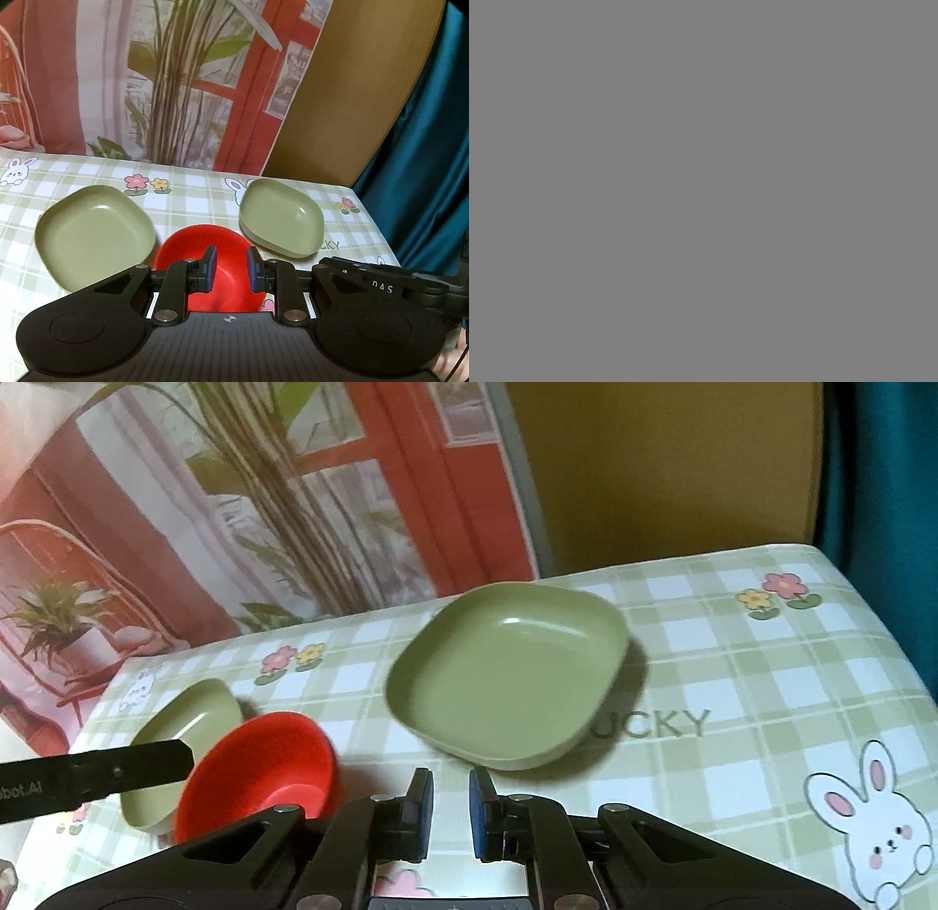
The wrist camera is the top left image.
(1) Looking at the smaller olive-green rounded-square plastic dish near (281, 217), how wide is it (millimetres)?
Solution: 142
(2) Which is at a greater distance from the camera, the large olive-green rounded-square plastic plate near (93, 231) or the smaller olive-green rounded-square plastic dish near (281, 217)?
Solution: smaller olive-green rounded-square plastic dish
